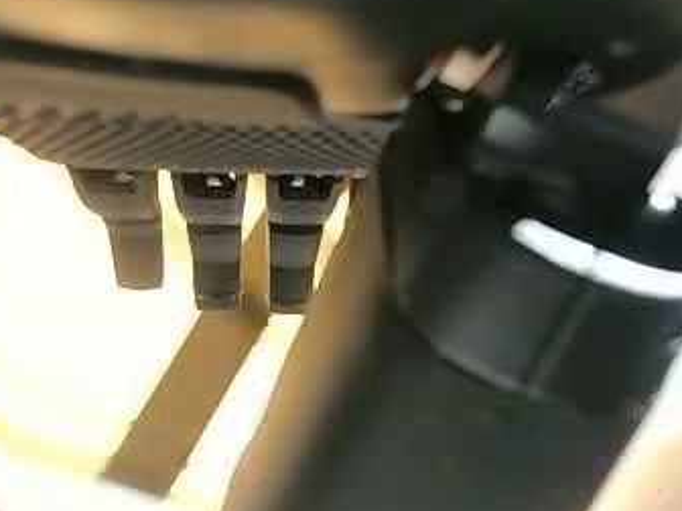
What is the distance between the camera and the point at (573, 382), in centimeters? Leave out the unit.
5.9
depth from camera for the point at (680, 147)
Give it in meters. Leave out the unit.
0.065
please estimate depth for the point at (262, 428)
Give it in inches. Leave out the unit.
3.0
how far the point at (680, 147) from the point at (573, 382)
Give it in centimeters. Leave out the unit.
2.6
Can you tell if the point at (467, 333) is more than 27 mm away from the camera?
Yes.
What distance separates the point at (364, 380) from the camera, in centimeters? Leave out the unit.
6.2
